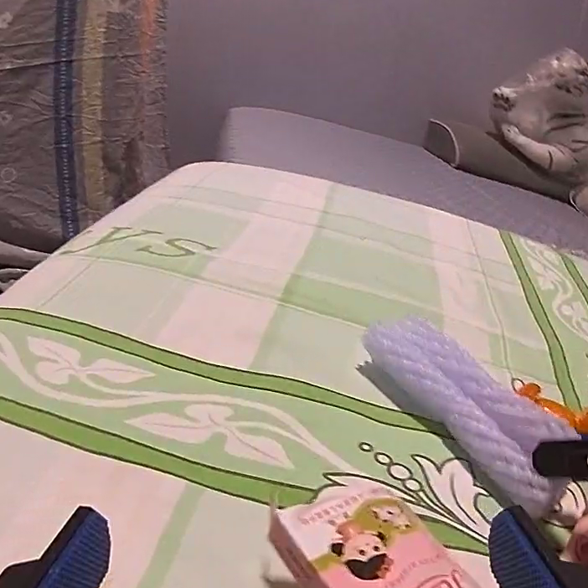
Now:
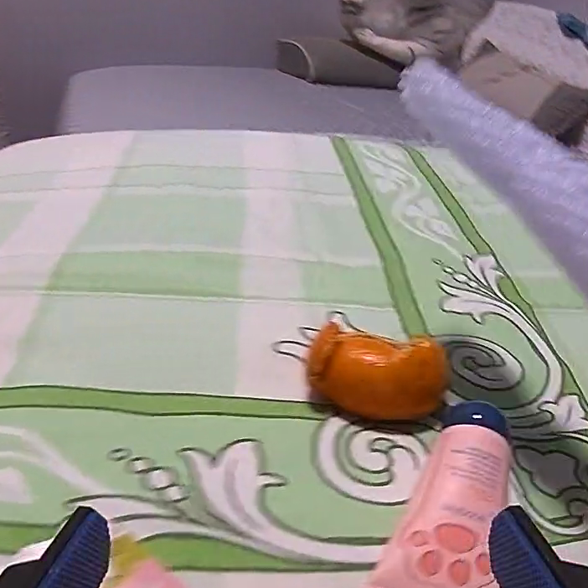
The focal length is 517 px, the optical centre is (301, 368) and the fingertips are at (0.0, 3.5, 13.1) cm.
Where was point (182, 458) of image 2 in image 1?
[415, 461]
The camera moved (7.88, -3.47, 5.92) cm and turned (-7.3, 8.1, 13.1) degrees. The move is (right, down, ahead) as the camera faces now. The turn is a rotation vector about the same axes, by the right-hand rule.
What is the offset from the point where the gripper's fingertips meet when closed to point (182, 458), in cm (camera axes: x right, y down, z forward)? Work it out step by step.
In image 1: (415, 461)
Lens distortion: small
Corrected for the turn = (415, 461) rotated by (7.3, -8.1, -13.1) degrees = (350, 374)
Shift in x = 350 − 182 = 168 px
Pixels from centre = 350 − 301 = 49 px
Depth = (focal length × move right − pixels from centre × move ahead) ÷ shift = (517 × 7.88 − 49 × 5.92) ÷ 168 = (4073.96 − 290.08) ÷ 168 = 3783.88 ÷ 168 = 22.5 cm
Right of the camera ≈ -5.4 cm
Down from the camera ≈ 4.0 cm
Offset = (right, down, depth) − fingertips = (-5.4, 4.0, 22.5) − (0.0, 3.5, 13.1) = (-5.4, 0.5, 9.4) cm
Between the fingers? no
